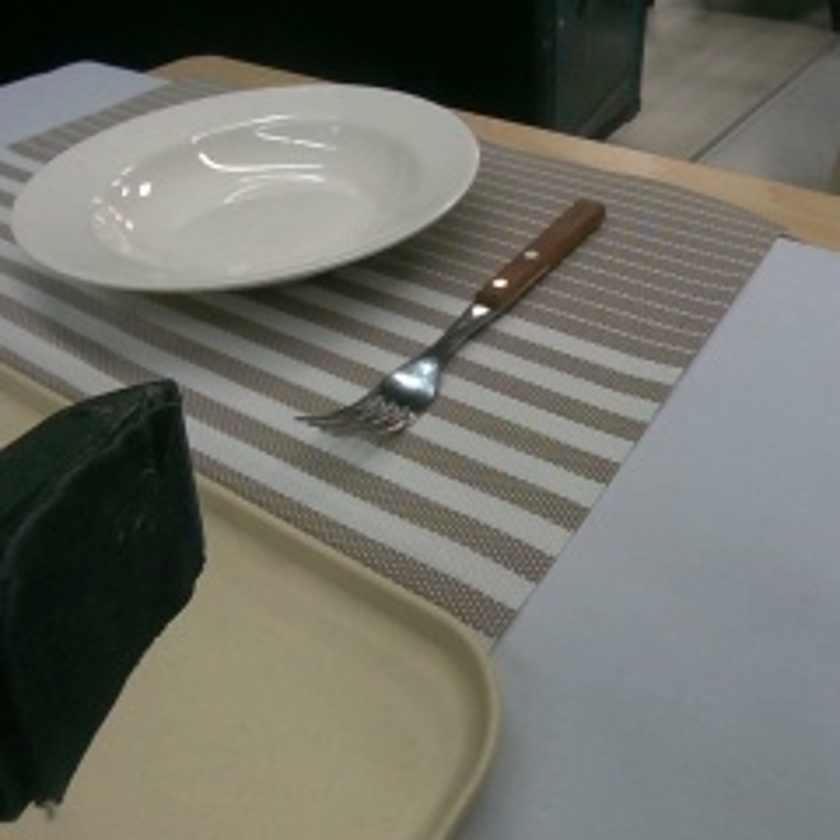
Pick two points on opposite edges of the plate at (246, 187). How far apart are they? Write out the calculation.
Actual size ≈ 20.8 cm
Edges: (11, 220), (476, 158)
Apparent size = √((476 - 11)² + (220 - 158)²) = 469 px
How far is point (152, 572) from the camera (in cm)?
7.7
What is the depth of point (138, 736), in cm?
19.2
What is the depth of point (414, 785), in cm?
18.0
